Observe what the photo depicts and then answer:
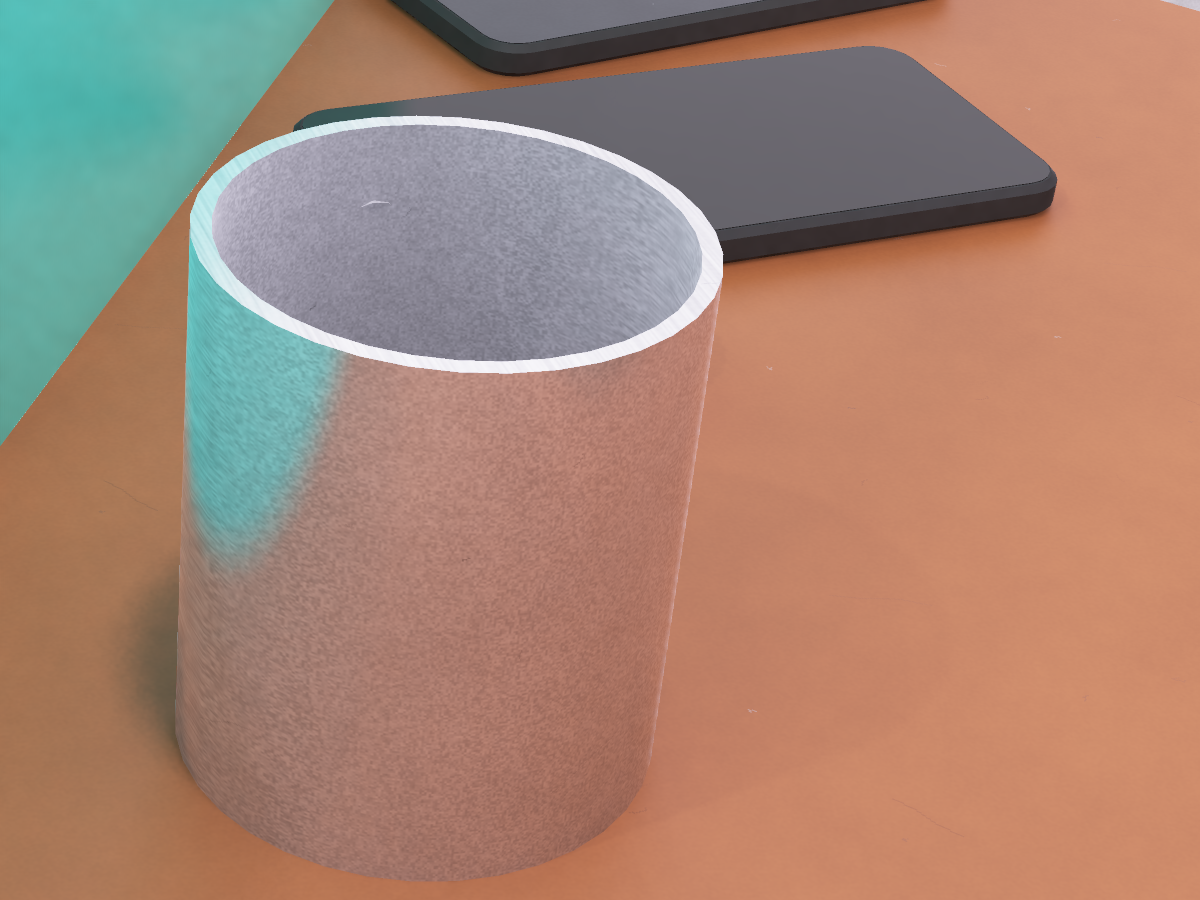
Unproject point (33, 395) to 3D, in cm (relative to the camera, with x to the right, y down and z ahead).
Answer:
(-10.3, -1.0, 49.7)

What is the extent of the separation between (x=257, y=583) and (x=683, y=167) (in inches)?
9.09

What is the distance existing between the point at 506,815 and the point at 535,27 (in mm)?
288

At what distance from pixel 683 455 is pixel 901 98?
0.862ft

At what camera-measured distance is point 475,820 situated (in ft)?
1.30

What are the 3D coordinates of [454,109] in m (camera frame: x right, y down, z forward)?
(-0.032, -0.075, 0.600)

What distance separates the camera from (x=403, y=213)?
42.1cm

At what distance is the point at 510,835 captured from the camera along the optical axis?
1.311 ft

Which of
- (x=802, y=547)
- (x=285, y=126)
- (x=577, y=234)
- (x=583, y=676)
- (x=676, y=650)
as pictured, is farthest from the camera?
(x=285, y=126)

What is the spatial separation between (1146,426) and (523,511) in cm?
20.3

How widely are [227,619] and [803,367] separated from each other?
180mm

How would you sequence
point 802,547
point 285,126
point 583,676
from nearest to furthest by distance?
1. point 583,676
2. point 802,547
3. point 285,126

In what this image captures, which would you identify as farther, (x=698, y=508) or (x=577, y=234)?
(x=698, y=508)

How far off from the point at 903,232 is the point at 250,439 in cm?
24.8

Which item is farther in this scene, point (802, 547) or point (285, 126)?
point (285, 126)

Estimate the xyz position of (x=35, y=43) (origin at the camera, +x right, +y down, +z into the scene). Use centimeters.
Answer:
(-9.5, -6.9, 46.2)

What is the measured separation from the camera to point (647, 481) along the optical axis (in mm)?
379

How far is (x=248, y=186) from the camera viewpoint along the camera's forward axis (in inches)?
15.66

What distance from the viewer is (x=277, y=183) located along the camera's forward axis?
1.327 ft

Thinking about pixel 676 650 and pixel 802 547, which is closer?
pixel 676 650

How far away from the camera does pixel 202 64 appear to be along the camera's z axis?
1.846 ft

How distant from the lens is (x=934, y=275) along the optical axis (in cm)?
57.6

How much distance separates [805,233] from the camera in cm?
57.5
